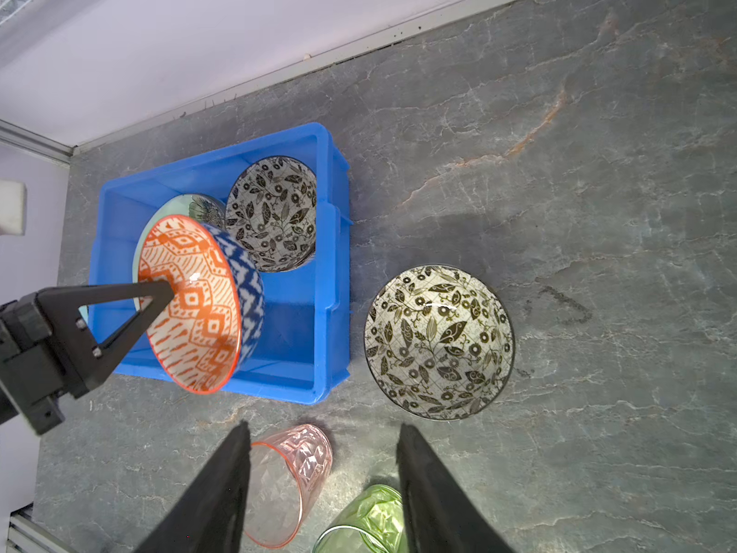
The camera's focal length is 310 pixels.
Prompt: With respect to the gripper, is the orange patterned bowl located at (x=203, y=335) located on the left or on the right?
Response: Left.

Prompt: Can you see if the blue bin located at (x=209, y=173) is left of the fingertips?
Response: Yes.

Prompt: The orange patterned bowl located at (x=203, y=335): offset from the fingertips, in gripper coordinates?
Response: Left 9.8 cm / down 7.8 cm / forward 14.7 cm.

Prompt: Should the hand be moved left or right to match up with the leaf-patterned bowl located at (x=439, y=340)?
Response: Right.

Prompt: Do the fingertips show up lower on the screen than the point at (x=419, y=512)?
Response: No.

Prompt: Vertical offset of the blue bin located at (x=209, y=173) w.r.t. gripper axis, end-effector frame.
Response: Up 1.0 cm.

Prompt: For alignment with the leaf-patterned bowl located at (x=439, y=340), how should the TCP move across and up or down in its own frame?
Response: Right 11.4 cm / down 10.5 cm.

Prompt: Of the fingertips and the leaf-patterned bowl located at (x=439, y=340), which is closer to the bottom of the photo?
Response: The fingertips.

